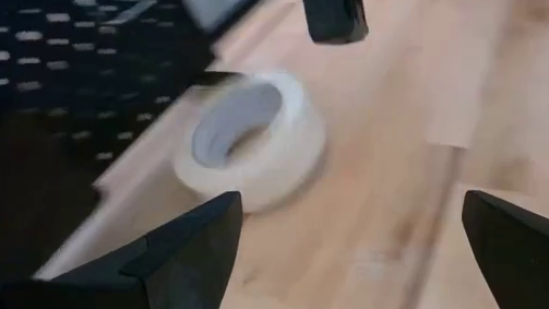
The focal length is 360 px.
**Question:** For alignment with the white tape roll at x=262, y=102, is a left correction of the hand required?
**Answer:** Yes

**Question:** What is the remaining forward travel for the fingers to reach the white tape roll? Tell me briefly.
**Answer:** 224 mm from the fingertips.

